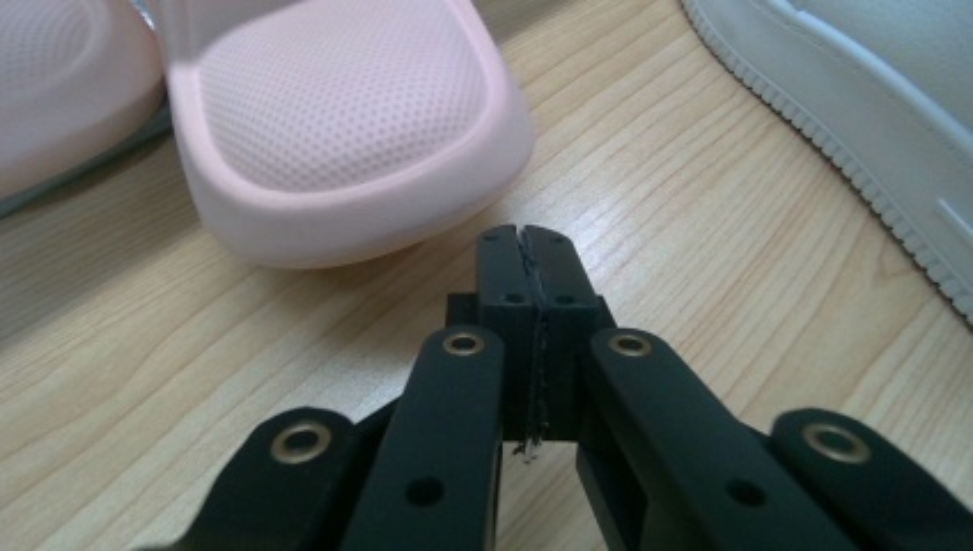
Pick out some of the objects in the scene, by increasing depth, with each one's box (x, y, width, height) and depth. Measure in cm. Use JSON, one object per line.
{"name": "white shoe", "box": [147, 0, 388, 269], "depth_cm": 10.5}
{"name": "white shoe", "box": [0, 0, 165, 214], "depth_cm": 13.4}
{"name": "white shoe", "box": [682, 0, 291, 324], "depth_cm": 14.6}

